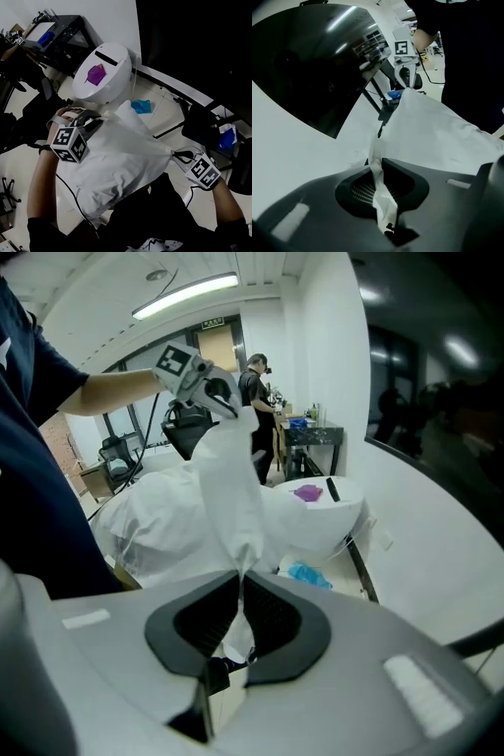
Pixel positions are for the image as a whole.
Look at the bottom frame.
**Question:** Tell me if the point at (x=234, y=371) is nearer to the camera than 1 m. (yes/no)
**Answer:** No

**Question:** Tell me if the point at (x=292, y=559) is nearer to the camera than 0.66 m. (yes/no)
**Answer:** No

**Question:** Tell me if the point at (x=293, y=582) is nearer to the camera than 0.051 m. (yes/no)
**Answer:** No

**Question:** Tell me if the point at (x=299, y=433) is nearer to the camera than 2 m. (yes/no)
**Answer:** Yes

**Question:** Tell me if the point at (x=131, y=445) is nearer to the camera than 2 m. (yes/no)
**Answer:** No

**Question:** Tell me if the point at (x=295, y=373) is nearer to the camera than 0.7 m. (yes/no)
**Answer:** No

